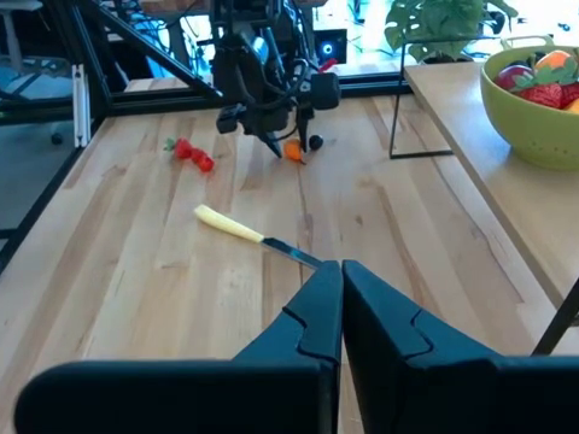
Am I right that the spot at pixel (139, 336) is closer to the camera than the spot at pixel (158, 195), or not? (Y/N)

Y.

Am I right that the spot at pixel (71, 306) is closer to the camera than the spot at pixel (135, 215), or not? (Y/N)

Y.

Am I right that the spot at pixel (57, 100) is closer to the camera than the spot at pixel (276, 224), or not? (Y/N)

N.

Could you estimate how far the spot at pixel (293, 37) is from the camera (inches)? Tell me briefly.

Roughly 22.0in.

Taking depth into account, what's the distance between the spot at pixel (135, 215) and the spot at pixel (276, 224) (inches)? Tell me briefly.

Close to 7.9in.

